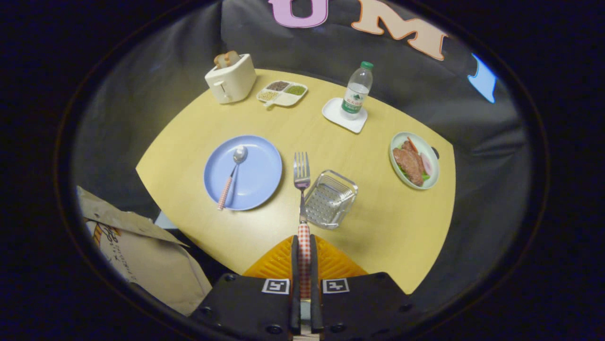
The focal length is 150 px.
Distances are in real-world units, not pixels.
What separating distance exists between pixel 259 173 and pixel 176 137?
0.44 m

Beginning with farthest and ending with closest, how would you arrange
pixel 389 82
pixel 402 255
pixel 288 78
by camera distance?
1. pixel 288 78
2. pixel 389 82
3. pixel 402 255

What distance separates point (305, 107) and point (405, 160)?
36.4 cm

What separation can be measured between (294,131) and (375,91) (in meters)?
0.43

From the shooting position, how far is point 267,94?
1.572 ft

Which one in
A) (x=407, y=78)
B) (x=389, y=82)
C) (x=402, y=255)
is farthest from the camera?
(x=389, y=82)

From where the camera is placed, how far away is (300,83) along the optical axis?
0.53 meters

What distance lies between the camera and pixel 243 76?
40.7 centimetres

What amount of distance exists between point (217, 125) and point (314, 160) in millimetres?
360

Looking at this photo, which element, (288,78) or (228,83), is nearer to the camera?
(228,83)

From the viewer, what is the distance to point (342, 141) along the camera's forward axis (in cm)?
42.2

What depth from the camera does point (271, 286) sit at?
60mm

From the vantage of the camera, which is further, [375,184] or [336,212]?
[375,184]

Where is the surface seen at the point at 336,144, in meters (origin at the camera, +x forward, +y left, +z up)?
(0.418, -0.085, 0.104)

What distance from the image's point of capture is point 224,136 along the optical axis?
42.7 centimetres

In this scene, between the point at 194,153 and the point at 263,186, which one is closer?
the point at 263,186

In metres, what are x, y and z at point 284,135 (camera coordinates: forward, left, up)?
(0.427, 0.062, 0.135)

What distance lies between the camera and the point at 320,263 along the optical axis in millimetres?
95

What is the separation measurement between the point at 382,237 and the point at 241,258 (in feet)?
1.14

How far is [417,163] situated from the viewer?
13.66 inches

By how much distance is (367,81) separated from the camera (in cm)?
30.1

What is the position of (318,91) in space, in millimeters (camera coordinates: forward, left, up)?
(509, -50, 376)

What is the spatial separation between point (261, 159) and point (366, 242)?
353 millimetres
